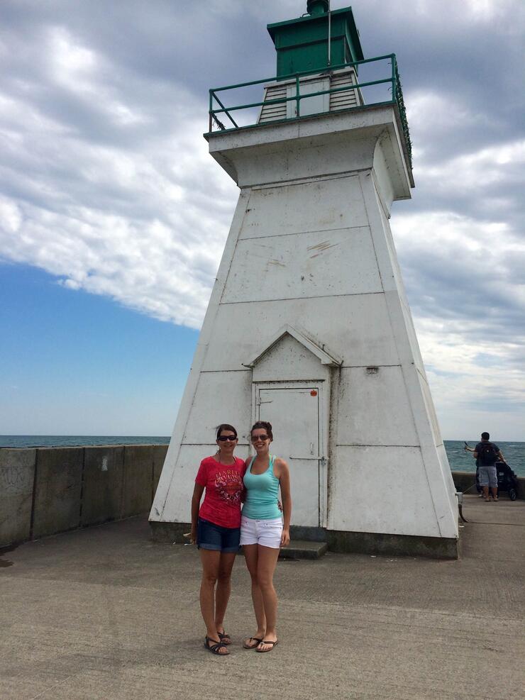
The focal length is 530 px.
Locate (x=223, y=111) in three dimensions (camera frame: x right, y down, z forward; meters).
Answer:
(-0.72, -4.36, 9.73)

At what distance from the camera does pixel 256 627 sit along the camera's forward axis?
4.73 m

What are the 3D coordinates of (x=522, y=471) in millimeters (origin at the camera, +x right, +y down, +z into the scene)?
(22650, 10630, 46375)

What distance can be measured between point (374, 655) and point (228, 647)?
1.15 metres

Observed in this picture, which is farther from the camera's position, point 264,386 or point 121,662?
point 264,386

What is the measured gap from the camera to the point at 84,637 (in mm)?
4461

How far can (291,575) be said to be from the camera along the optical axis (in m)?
6.39

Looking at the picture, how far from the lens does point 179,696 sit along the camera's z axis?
136 inches

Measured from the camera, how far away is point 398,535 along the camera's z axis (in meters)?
7.34

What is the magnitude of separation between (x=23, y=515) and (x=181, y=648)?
5.41 meters

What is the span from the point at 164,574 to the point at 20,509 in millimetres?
3388

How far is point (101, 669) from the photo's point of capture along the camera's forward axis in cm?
386

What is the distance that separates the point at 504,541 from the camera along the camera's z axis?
8.43 meters

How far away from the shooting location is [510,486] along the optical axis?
14625mm

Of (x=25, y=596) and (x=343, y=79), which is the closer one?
(x=25, y=596)

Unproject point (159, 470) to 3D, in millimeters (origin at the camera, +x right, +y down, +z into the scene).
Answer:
(-2530, 2956, 13047)

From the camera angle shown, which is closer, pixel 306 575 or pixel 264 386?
pixel 306 575

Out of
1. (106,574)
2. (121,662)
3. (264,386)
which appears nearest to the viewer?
(121,662)

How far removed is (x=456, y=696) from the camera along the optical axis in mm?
3469

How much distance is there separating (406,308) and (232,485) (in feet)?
19.4

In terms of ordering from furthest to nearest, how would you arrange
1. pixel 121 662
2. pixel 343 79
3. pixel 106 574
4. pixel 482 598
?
1. pixel 343 79
2. pixel 106 574
3. pixel 482 598
4. pixel 121 662

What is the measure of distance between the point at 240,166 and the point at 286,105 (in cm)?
162

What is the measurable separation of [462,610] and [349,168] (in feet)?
22.7
